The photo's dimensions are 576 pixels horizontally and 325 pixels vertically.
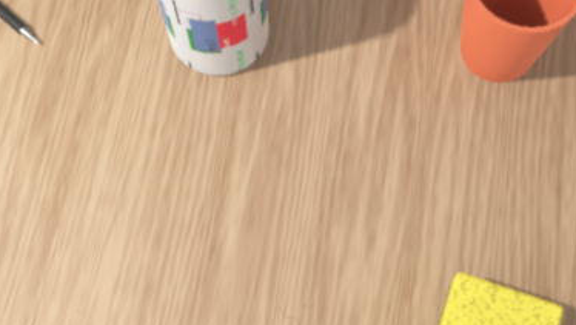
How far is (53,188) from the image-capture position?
0.596m

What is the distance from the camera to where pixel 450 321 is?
1.767ft

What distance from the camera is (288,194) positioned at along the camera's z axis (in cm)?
59.2

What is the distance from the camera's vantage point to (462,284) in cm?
54.6

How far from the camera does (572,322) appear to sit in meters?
0.561

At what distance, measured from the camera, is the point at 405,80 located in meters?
0.618
